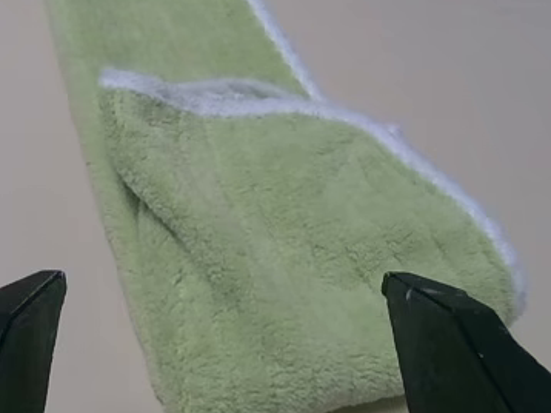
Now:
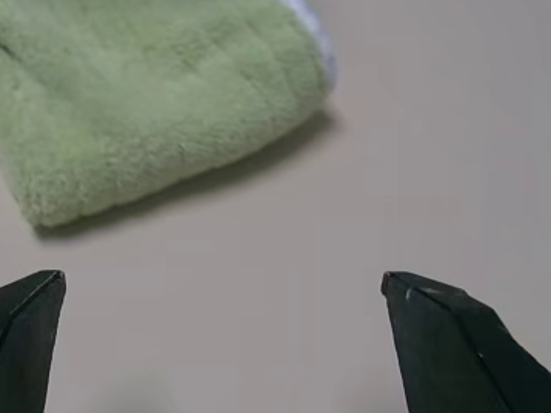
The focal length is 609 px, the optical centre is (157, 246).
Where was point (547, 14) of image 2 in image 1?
out of view
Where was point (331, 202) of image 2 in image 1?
out of view
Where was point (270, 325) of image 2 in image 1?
out of view
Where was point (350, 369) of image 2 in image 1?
out of view
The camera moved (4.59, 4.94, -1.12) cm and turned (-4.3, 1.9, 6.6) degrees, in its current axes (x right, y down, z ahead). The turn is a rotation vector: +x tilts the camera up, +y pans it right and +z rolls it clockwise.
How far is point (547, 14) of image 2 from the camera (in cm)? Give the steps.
Same point in image 1: out of view, so can't triangulate
Estimated depth ≈ 32.0 cm
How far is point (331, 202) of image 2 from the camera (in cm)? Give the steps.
Same point in image 1: out of view, so can't triangulate
Estimated depth ≈ 24.2 cm
